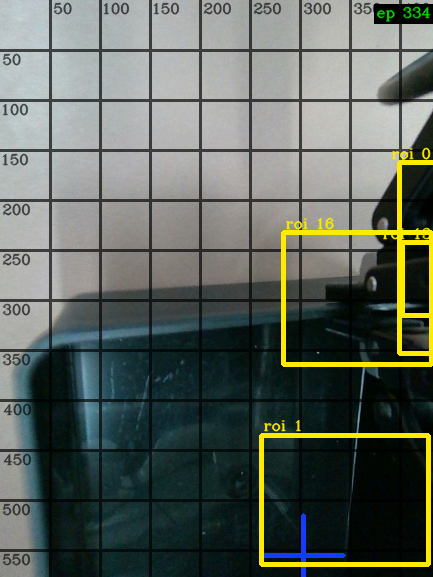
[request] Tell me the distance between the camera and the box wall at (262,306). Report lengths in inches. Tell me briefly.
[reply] That's 5.2 inches.
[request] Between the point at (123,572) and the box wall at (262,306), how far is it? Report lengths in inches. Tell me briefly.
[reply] That's roughly 8.9 inches.
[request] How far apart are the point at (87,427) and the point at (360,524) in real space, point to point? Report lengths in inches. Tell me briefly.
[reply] 8.6 inches or so.
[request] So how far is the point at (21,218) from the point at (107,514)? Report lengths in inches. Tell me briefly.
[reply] Approximately 7.4 inches.
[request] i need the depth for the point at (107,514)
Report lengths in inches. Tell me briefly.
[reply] 8.7 inches, roughly.
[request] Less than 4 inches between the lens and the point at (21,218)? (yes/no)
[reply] No.
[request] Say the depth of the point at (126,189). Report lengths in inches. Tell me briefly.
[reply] 7.9 inches.
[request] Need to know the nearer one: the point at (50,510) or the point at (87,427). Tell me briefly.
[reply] The point at (50,510) is in front.
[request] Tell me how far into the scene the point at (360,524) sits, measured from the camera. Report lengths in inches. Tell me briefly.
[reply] Looks like 10.4 inches.
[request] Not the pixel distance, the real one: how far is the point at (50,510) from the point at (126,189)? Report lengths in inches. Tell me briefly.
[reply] My estimate is 6.2 inches.
